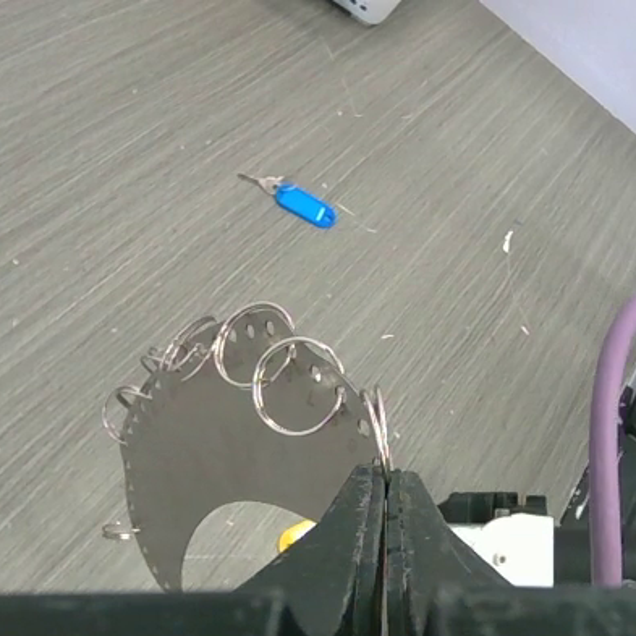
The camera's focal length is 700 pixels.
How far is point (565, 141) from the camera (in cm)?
71.1
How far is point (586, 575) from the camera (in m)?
0.31
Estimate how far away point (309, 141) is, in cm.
56.2
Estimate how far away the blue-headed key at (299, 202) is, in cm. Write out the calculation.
Real span: about 7.2 cm
Opposite edges: (250, 175), (335, 222)
Apparent span = sqrt((335 - 250)^2 + (222 - 175)^2) = 97 px
Distance from the camera = focal length * real span / apparent span = 700 * 7.2 / 97 = 52.0 cm
